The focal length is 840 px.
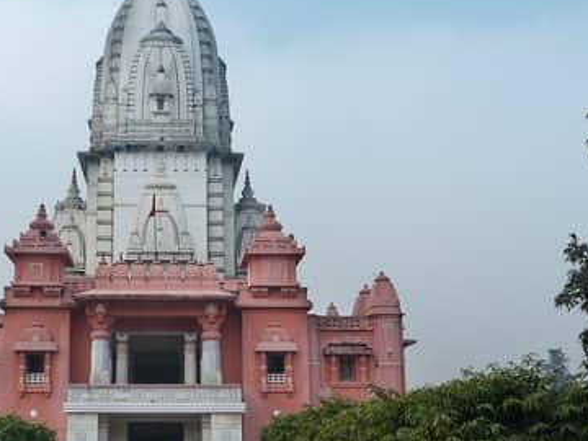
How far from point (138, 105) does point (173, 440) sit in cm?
2312

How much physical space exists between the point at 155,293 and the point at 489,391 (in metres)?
27.0

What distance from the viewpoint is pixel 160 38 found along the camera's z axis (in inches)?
2203

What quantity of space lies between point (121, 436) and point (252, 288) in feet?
29.9

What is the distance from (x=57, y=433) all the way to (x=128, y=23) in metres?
33.0

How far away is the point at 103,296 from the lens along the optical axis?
36.6m

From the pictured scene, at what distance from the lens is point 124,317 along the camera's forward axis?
124ft

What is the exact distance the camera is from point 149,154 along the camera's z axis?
176ft

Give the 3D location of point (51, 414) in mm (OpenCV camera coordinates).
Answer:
(-10905, 8689, 36236)

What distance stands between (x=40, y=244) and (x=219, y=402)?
36.9 ft

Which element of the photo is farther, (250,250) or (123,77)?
(123,77)

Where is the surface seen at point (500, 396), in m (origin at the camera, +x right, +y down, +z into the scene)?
(2.78, 2.41, 11.84)

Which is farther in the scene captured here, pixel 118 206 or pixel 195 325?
pixel 118 206

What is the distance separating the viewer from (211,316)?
37.8 m

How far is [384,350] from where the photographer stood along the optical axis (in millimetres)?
40068

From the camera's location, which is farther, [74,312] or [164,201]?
[164,201]

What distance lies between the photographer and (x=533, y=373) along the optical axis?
12.0m

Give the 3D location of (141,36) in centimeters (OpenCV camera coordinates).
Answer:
(-1063, -1268, 5784)

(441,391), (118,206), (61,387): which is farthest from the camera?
(118,206)

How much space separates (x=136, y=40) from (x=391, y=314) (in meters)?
28.8

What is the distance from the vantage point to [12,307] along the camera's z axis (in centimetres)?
3719

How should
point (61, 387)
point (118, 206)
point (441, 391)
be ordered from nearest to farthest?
point (441, 391) → point (61, 387) → point (118, 206)

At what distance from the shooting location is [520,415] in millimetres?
11686
